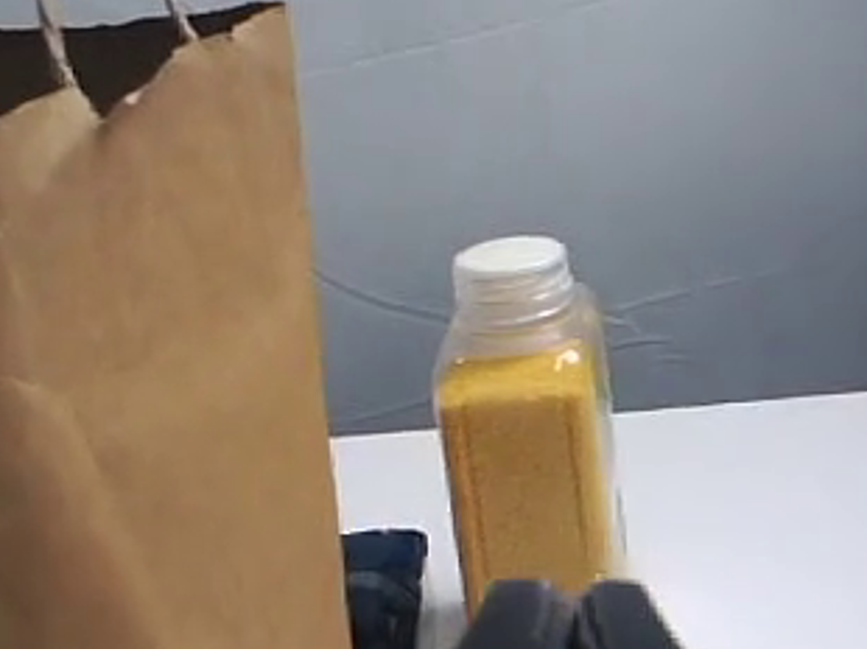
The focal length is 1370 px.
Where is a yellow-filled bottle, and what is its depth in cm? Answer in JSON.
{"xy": [524, 401], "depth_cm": 46.5}
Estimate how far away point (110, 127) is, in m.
0.295
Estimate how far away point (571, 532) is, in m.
0.481
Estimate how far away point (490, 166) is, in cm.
97.0
